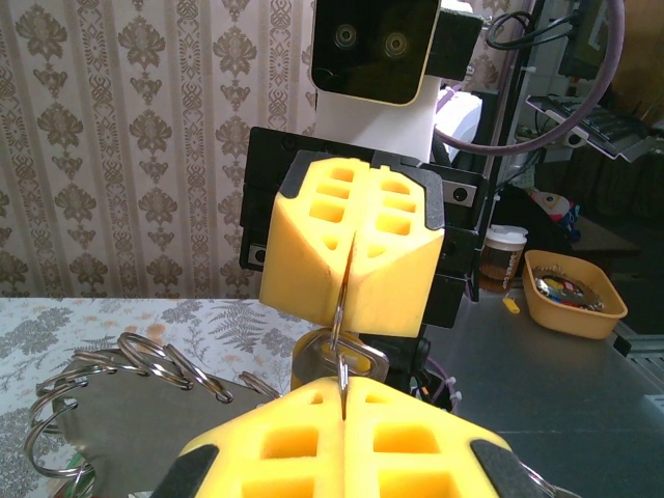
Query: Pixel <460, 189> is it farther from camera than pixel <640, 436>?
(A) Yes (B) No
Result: B
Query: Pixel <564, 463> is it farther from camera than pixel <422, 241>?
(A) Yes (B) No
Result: A
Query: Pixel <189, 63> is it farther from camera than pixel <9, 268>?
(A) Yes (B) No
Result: B
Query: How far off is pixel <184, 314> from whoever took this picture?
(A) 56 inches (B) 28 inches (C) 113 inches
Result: B
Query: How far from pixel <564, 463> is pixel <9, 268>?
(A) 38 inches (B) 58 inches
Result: A
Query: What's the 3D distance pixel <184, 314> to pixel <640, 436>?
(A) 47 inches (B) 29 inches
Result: B
